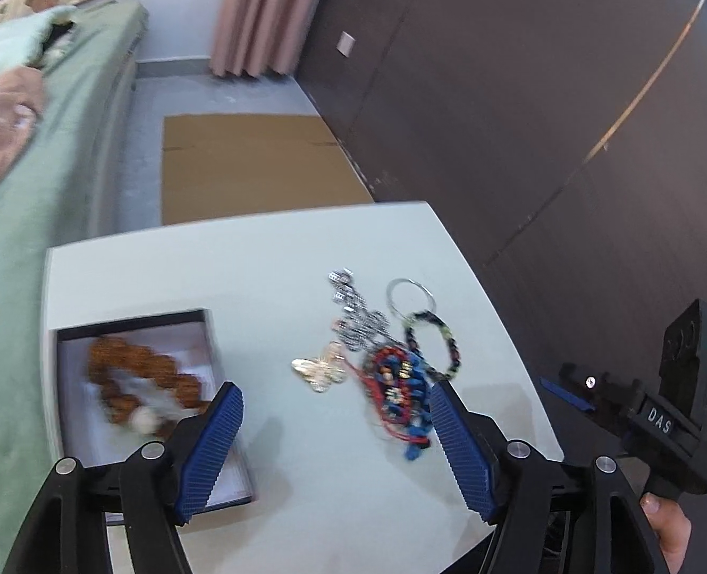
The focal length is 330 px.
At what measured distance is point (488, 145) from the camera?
0.692 meters

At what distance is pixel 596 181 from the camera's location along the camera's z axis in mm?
482

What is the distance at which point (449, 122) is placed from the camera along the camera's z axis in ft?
2.536

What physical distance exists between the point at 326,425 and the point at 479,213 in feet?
2.252

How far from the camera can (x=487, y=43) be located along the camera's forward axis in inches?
23.47

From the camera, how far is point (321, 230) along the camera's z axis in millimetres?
330

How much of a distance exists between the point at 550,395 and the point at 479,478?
72.1 cm

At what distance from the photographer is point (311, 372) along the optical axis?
0.245 meters

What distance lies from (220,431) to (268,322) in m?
0.174

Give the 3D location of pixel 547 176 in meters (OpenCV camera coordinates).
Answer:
(0.413, -0.237, 0.578)

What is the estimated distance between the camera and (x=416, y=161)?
91.0 centimetres

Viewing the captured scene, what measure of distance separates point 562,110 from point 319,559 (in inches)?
31.34

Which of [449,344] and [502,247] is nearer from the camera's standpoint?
[449,344]

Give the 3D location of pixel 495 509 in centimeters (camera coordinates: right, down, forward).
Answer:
(3.4, 5.1, 5.8)

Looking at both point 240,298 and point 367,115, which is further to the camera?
point 367,115

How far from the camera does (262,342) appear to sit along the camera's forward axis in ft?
0.806

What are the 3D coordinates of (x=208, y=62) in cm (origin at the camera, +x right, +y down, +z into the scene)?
(-70.0, -113.5, 123.0)

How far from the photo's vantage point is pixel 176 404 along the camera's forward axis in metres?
0.154

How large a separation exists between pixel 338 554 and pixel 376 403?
124mm

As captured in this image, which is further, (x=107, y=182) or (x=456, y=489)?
(x=107, y=182)

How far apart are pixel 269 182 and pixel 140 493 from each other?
1037 millimetres

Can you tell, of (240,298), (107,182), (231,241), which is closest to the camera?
(240,298)

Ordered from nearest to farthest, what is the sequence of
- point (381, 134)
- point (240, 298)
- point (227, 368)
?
point (227, 368) → point (240, 298) → point (381, 134)
